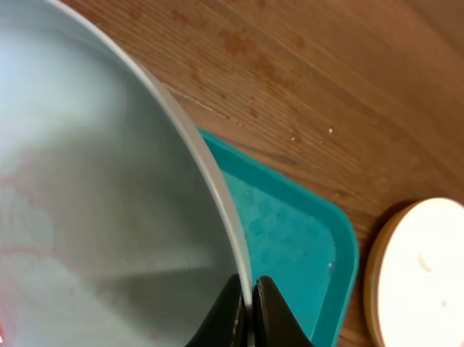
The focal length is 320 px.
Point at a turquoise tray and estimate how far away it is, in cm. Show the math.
Location: (301, 240)
Edge pixels: (204, 139), (348, 301)
Size in the image = √((348 - 204)² + (301 - 139)²) = 217 px
Actual size ≈ 18.4 cm
Distance from the camera = focal length · actual size / size in the image = 320 · 18.4 / 217 = 27.1 cm
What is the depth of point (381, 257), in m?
0.298
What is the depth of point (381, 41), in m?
0.348
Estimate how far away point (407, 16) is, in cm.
37.0
